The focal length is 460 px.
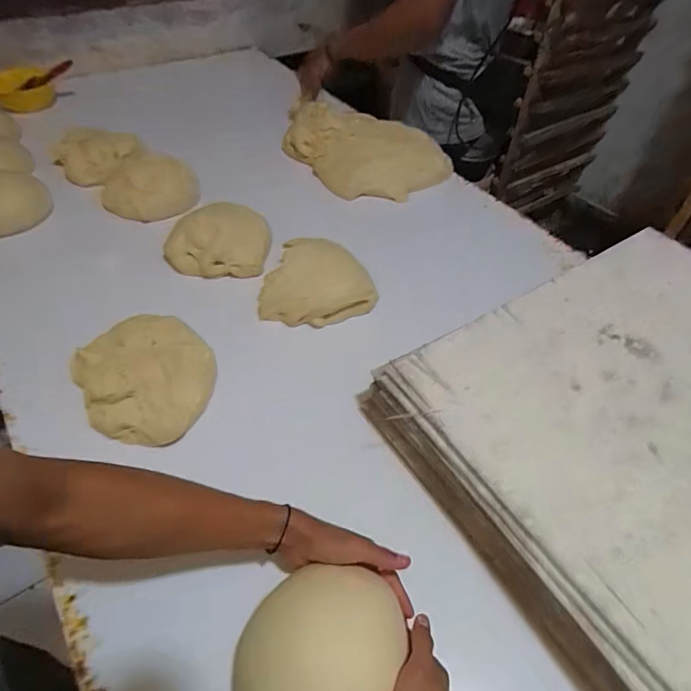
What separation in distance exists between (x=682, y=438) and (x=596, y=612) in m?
0.235

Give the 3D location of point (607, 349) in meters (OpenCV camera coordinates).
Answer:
(0.350, 0.005, 0.613)

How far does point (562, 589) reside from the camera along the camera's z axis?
42.7 centimetres

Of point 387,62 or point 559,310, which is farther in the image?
point 387,62

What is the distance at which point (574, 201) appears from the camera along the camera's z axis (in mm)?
2345

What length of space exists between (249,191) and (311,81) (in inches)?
20.56

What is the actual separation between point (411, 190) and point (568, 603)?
0.881m

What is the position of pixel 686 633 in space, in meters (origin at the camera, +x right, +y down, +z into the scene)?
(0.292, 0.247, 0.393)

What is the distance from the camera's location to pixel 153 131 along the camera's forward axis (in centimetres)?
149.4

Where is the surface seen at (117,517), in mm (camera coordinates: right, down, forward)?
(-183, 138, 368)

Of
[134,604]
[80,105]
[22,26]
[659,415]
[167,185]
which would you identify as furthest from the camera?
[80,105]

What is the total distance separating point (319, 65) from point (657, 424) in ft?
4.013

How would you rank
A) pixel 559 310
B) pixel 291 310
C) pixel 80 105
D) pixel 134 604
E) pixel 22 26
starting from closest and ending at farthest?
pixel 134 604, pixel 559 310, pixel 291 310, pixel 22 26, pixel 80 105

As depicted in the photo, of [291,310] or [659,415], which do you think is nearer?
[659,415]

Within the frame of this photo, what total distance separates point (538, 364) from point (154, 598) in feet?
1.703

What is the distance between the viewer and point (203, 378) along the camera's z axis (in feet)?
2.052

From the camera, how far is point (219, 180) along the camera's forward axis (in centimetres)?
171.8

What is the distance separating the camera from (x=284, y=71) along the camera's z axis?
1.378m

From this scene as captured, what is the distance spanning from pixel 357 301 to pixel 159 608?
483 mm

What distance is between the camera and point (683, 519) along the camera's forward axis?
0.461 m

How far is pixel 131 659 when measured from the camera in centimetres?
45.4

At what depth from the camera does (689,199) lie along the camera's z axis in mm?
1360

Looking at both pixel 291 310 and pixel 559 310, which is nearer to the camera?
pixel 559 310
